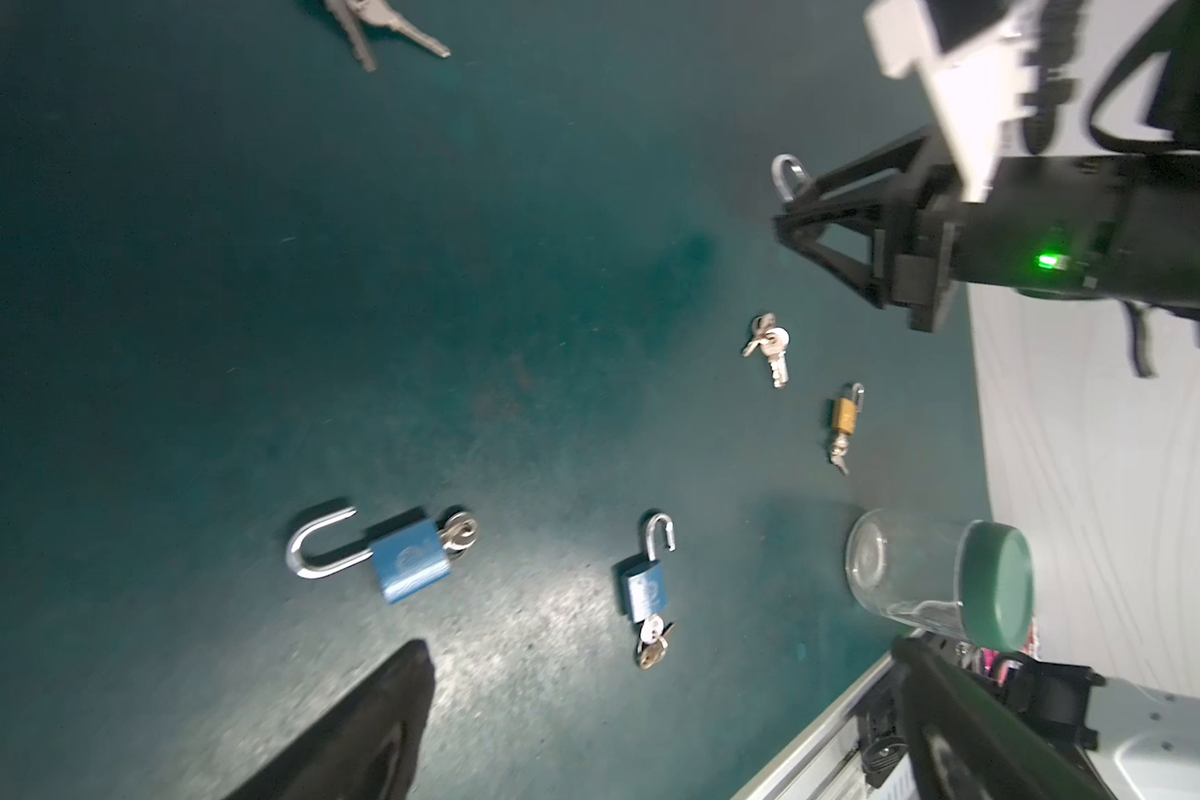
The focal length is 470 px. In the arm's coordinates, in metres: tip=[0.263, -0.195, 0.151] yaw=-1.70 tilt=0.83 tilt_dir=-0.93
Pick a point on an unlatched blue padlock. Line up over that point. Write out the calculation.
Unlatched blue padlock: at (410, 556)
Spot straight below the gripper: (453, 548)
Offset right in the image ≈ -0.017 m
Offset up in the image ≈ 0.001 m
Image right, in the arm's axes = (cos(yaw), sin(yaw)) = (cos(-1.70), sin(-1.70)) = (-0.129, -0.992)
Image up, in the arm's axes = (-sin(yaw), cos(yaw)) = (0.992, -0.129)
Move = offset right × image right + offset up × image up = -0.017 × (-0.129, -0.992) + 0.001 × (0.992, -0.129) = (0.003, 0.017) m
Goal = tip + move = (0.263, -0.195) + (0.003, 0.017) = (0.266, -0.178) m
Length of the move = √(0.003² + 0.017²) = 0.017 m
Lined up already (within 0.02 m)? 0.017 < 0.02, so yes
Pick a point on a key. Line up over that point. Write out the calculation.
Key: at (419, 39)
Spot straight below the gripper: (453, 548)
Offset right in the image ≈ -0.020 m
Offset up in the image ≈ 0.209 m
Image right, in the arm's axes = (cos(yaw), sin(yaw)) = (cos(-1.70), sin(-1.70)) = (-0.129, -0.992)
Image up, in the arm's axes = (-sin(yaw), cos(yaw)) = (0.992, -0.129)
Move = offset right × image right + offset up × image up = -0.020 × (-0.129, -0.992) + 0.209 × (0.992, -0.129) = (0.210, -0.007) m
Goal = tip + move = (0.263, -0.195) + (0.210, -0.007) = (0.473, -0.202) m
Length of the move = √(0.210² + (-0.007)²) = 0.210 m
Lined up already (within 0.02 m)? 0.210 ≥ 0.02, so no
